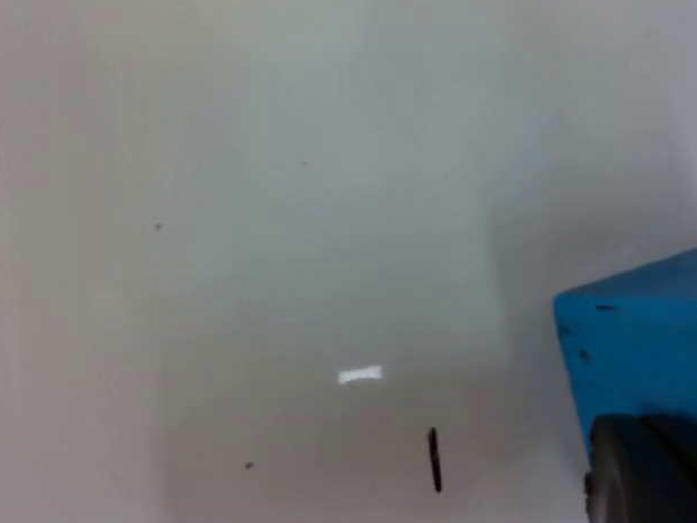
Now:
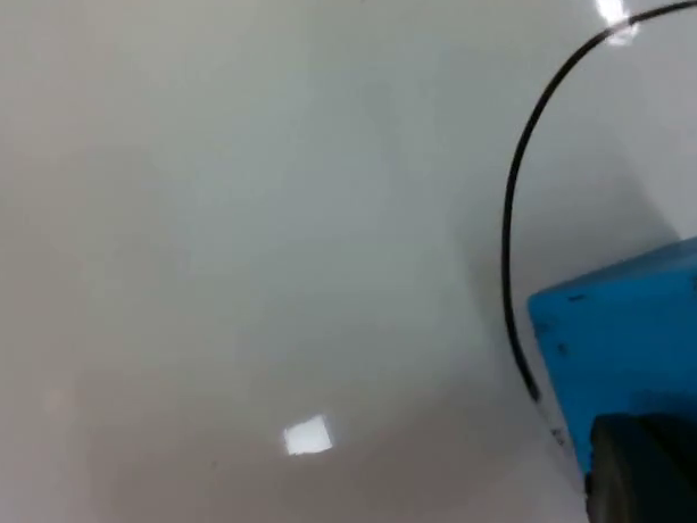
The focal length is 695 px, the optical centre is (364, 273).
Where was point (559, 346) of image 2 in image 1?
moved
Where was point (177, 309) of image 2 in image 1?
[618, 136]
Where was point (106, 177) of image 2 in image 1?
[588, 18]
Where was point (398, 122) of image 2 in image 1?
out of view
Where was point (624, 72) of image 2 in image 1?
out of view
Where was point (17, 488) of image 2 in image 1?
[502, 232]
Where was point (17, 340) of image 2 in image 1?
[516, 124]
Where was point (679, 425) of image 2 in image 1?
on the gripper
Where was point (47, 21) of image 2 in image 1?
out of view
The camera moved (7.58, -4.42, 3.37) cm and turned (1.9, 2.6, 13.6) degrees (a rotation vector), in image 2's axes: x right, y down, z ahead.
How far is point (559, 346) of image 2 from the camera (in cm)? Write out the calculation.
Same point in image 1: it moved, so can't triangulate
Depth ≈ 13.9 cm
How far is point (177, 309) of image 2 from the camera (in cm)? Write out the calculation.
Same point in image 1: (618, 136)
Lens distortion: small
With the camera's turn undone = (618, 136) rotated by (-1.9, -2.6, -13.6) degrees = (546, 110)
Shift in x = 546 - 177 = 369 px
Pixels from centre = 546 - 364 = 182 px
Depth = (focal length * move right - pixels from centre * move ahead) / shift = (695 * 7.58 - 182 * 3.37) / 369 = (5268.1 - 613.34) / 369 = 4654.76 / 369 = 12.6 cm
